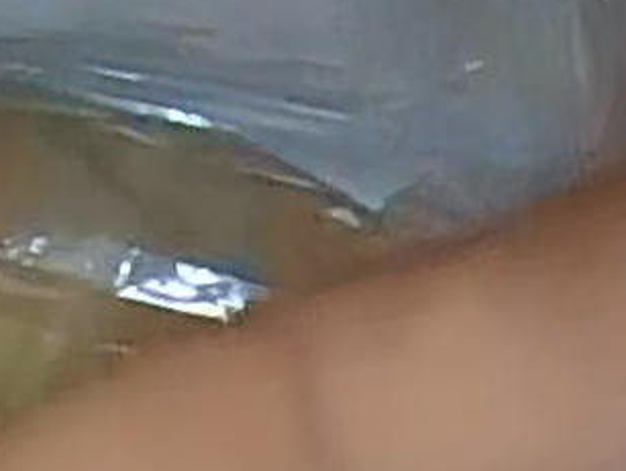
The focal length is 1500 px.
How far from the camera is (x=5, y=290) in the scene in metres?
0.509

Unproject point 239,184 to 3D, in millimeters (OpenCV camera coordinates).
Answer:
(-27, -19, 551)

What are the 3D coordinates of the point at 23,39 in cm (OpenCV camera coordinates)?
(-10.8, -7.3, 55.5)

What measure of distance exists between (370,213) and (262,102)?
0.186 feet

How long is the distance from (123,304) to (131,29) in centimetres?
12.0

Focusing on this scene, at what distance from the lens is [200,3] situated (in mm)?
603

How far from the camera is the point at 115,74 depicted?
0.555m

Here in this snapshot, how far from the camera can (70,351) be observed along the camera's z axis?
0.502 metres

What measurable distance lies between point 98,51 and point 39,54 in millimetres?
22

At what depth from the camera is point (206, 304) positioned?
0.511 meters

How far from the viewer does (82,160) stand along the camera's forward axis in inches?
21.82

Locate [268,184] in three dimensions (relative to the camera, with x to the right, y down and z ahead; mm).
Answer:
(-16, -19, 551)

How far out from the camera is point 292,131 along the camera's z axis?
1.812 feet

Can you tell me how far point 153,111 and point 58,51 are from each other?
4.4 cm

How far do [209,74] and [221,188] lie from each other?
4.4 centimetres

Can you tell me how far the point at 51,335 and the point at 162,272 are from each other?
0.044 m

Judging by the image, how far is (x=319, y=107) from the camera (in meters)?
0.561

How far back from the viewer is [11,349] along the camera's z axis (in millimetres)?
499
